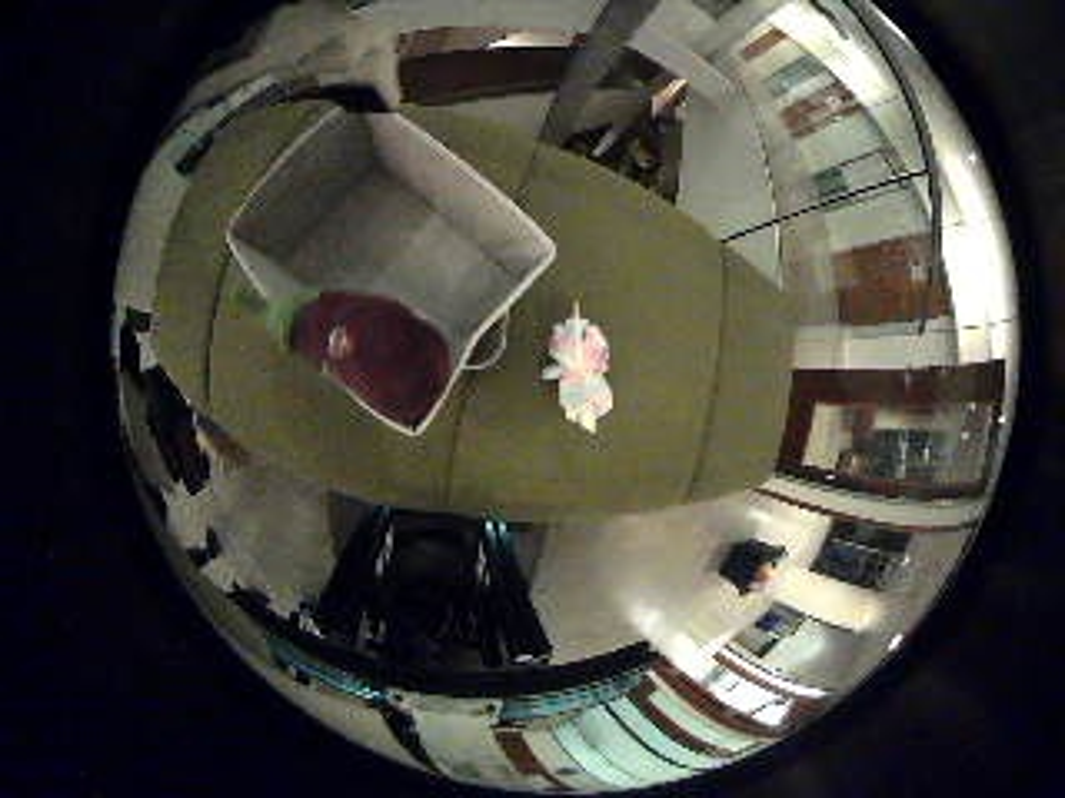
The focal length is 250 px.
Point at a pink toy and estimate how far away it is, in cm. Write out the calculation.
Position in the image: (577, 367)
Opposite edges: (572, 314), (580, 427)
Span in pixels = √((580 - 572)² + (427 - 314)²) = 113 px
True span ≈ 15.4 cm
Depth = focal length · true span / span in pixels = 250 · 15.4 / 113 = 34.1 cm
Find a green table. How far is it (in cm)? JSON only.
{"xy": [667, 314], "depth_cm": 51.3}
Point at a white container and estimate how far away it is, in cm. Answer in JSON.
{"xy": [484, 234], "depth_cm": 31.2}
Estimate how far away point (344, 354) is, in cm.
12.2
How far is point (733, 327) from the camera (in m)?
0.612
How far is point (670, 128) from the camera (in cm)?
407.9
